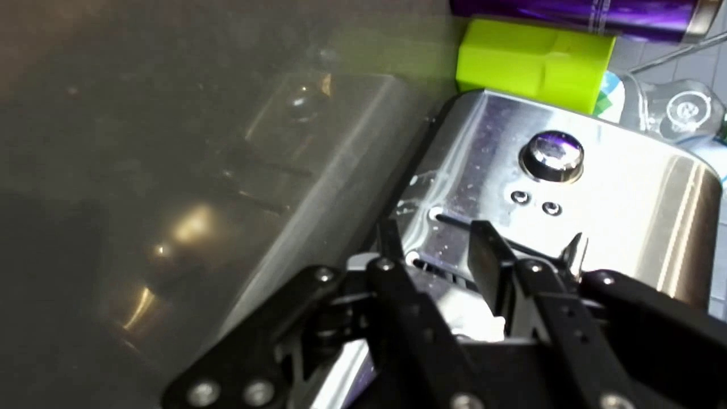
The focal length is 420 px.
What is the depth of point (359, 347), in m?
0.229
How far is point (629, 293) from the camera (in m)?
0.112
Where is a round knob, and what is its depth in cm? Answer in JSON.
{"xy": [551, 157], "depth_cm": 26.7}
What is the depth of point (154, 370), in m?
0.166
